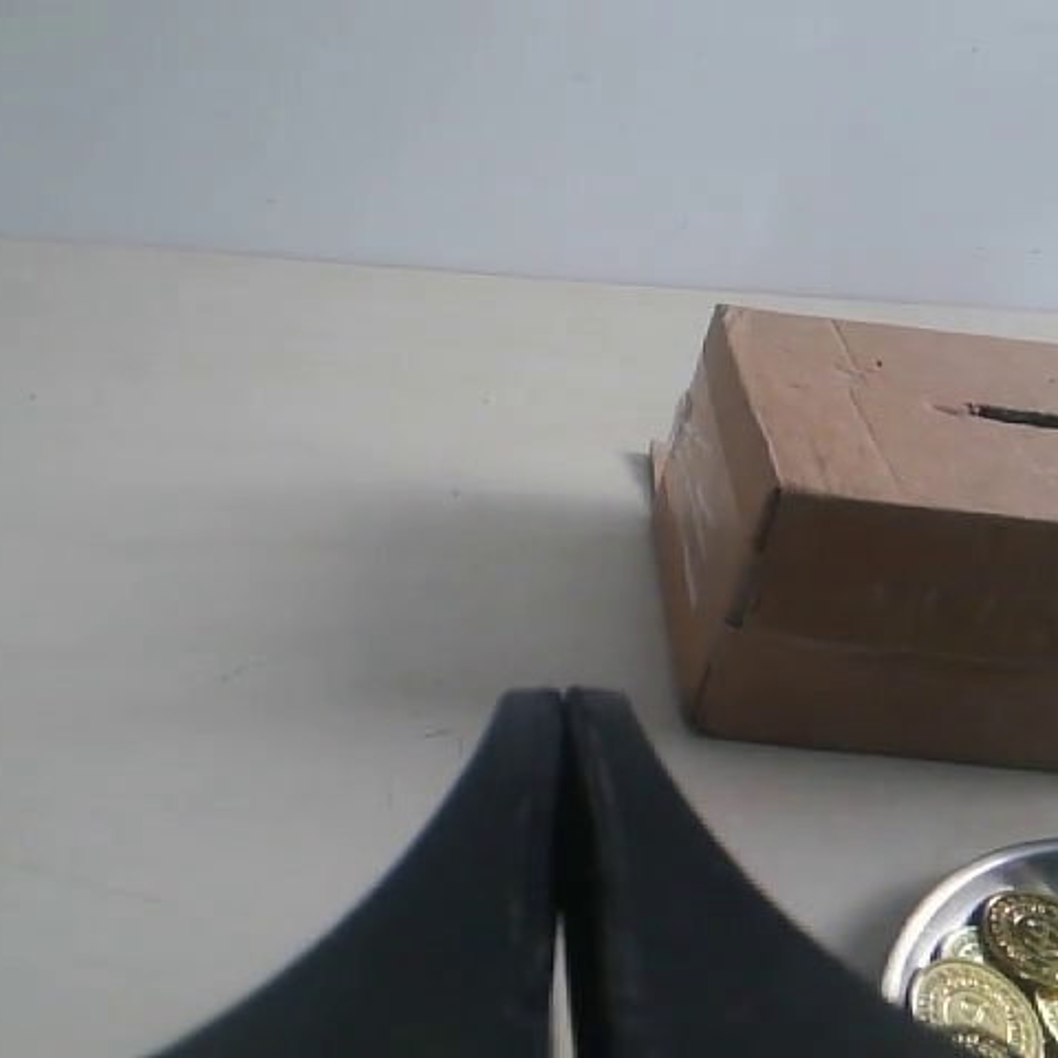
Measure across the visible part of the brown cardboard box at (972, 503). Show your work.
Actual span ≈ 16.3 cm
Endpoints: (943, 757), (991, 339)
Span in pixels = √((991 - 943)² + (757 - 339)²) = 421 px
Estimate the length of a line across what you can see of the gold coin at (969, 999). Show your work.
Actual span ≈ 3.5 cm
Endpoints: (913, 980), (1038, 1023)
Span in pixels = √((1038 - 913)² + (1023 - 980)²) = 132 px
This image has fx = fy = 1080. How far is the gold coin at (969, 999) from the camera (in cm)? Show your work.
Depth = focal length · actual span / span in pixels = 1080 · 3.5 / 132 = 28.6 cm
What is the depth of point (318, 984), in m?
0.065
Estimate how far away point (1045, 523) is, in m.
0.323
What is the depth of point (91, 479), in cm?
45.6
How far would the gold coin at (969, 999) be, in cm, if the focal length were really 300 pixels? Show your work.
Depth = focal length · actual span / span in pixels = 300 · 3.5 / 132 = 8.0 cm
